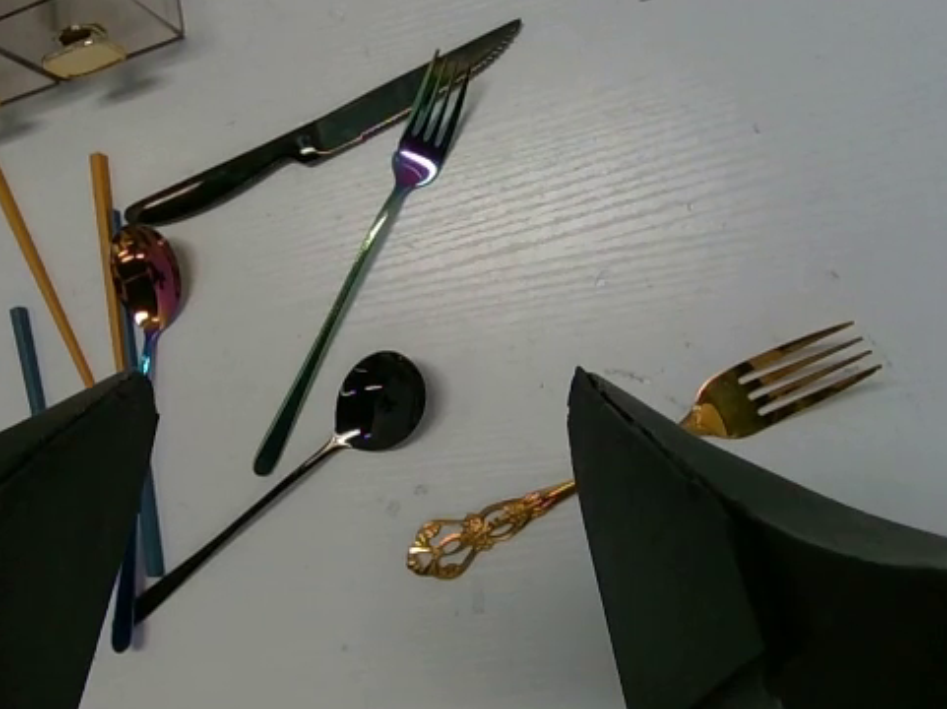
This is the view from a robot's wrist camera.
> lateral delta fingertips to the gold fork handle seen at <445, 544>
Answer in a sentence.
With respect to the gripper tips, the lateral displacement of the gold fork handle seen at <445, 544> is 0.030 metres to the right.
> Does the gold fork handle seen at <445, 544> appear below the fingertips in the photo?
Yes.
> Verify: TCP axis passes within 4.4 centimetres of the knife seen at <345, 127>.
no
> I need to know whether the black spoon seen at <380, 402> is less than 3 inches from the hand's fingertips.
no
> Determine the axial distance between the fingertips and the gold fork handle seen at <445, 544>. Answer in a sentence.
The forward distance from the fingertips along the tool axis to the gold fork handle seen at <445, 544> is 0.052 metres.
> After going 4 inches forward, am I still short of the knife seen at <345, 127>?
yes
